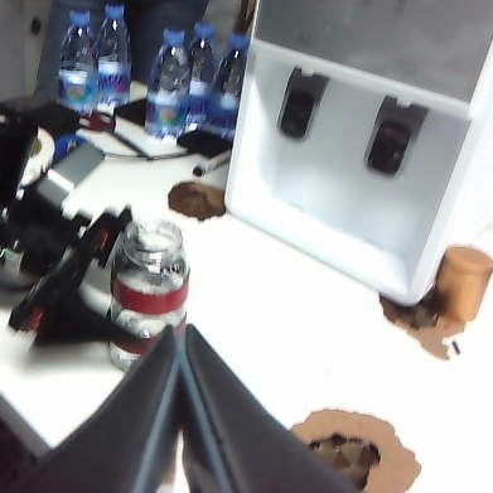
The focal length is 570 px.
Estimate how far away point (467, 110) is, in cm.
48.9
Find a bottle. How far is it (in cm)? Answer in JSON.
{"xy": [168, 83], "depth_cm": 86.8}
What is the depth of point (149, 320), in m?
0.455
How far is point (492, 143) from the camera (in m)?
0.540
